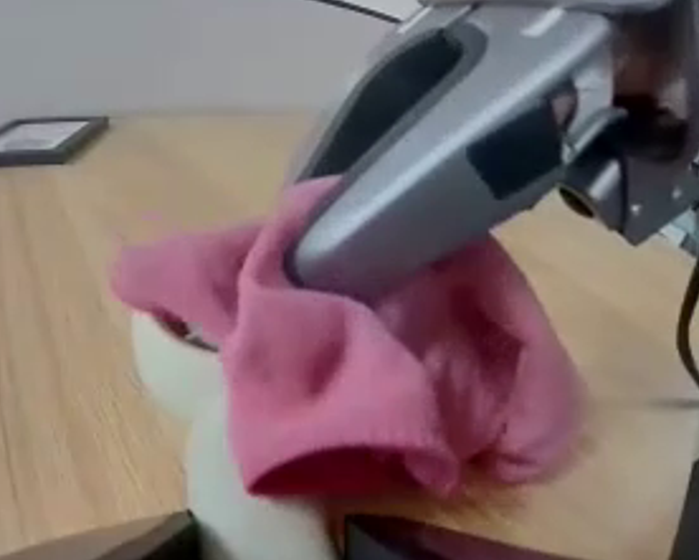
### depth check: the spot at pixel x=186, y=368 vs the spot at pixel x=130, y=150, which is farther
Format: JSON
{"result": "spot at pixel x=130, y=150"}

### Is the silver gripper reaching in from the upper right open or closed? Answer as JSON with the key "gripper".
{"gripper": "closed"}

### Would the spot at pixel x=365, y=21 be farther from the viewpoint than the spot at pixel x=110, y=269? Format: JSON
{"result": true}

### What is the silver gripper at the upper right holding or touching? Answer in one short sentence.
It is holding a piece of pink cloth.

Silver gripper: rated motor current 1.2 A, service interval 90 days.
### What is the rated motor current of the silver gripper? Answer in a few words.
1.2 A

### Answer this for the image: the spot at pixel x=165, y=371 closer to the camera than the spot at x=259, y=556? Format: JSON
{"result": false}

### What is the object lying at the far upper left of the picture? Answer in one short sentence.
It is a flat rectangular object with a dark frame and a pale centre.

